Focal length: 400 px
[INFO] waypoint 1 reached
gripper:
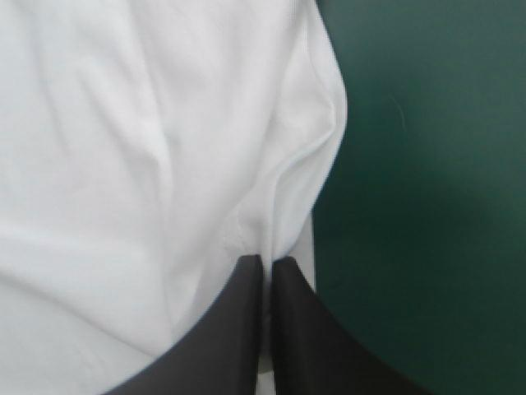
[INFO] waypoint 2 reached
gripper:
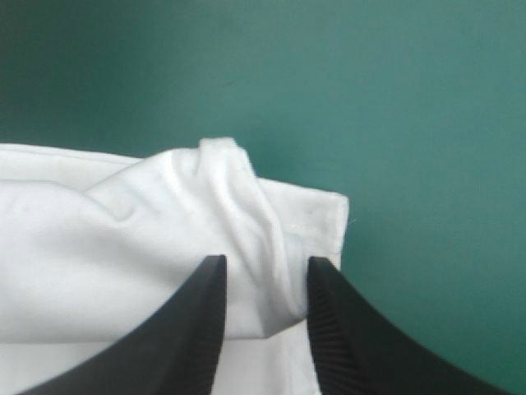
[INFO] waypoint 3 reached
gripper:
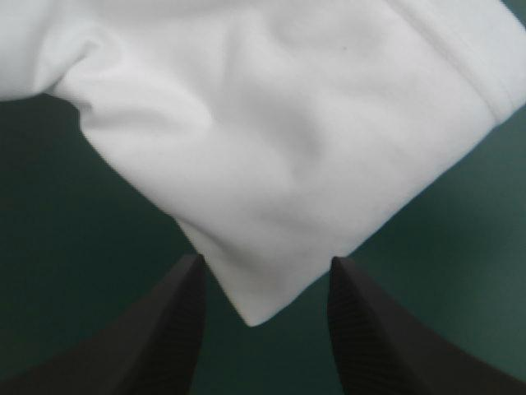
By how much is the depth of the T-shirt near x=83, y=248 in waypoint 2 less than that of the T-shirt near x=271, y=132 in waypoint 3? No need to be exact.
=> 28 millimetres
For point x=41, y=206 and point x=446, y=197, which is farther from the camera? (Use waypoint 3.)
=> Point x=41, y=206
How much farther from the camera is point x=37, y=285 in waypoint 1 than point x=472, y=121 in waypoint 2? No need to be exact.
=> 26 millimetres
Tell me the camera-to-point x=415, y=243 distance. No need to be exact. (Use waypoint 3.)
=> 152 millimetres
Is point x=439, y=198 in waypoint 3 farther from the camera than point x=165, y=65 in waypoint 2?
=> No
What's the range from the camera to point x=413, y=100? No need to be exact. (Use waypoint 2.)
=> 171 millimetres
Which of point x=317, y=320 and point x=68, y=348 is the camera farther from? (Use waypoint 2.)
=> Point x=68, y=348
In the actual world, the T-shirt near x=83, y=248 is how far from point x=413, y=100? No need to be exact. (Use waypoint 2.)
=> 138 millimetres
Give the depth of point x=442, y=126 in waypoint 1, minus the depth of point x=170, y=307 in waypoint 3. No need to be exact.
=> 54 millimetres
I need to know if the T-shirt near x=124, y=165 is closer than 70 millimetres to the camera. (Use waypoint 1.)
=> No
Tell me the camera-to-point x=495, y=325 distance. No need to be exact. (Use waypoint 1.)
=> 154 millimetres
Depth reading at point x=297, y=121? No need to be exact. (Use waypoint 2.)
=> 172 millimetres
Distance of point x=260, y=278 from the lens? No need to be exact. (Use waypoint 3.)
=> 171 millimetres
